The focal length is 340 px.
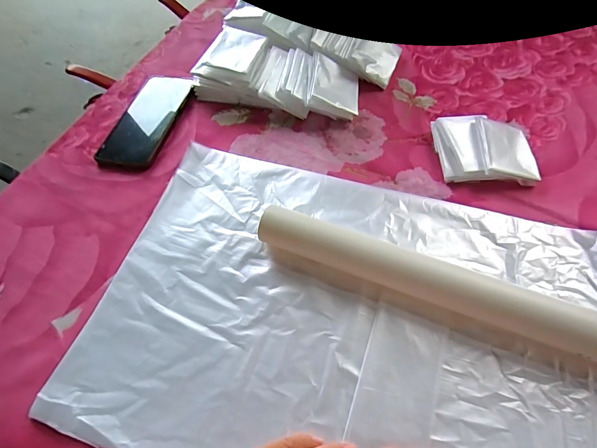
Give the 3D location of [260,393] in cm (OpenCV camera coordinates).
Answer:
(-3.1, 14.1, 28.7)

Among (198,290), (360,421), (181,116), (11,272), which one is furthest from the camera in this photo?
(181,116)

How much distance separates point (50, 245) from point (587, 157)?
1.988 feet

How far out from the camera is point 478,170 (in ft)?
1.183

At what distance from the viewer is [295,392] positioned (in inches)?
11.17

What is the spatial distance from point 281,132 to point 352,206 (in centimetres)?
14.4

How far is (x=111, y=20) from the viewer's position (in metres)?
1.646

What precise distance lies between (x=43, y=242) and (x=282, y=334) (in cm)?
28.3

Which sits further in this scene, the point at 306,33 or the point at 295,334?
the point at 306,33

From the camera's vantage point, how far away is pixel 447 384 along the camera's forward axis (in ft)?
0.902

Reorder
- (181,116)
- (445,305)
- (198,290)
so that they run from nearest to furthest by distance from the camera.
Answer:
(445,305)
(198,290)
(181,116)

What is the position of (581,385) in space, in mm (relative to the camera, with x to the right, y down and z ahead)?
(229, 130, 262)

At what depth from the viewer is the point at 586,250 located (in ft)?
1.027

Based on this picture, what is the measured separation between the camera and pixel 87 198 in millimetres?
412

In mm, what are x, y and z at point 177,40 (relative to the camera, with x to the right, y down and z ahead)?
(-194, -298, 567)

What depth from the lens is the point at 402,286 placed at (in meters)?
0.310

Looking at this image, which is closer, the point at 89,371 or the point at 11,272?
the point at 89,371

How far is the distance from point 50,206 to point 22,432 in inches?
9.10

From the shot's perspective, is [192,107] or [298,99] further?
[192,107]

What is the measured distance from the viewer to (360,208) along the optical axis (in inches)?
14.32

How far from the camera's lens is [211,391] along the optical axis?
293mm

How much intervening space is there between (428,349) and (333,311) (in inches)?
3.46

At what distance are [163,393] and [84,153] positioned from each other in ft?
1.041
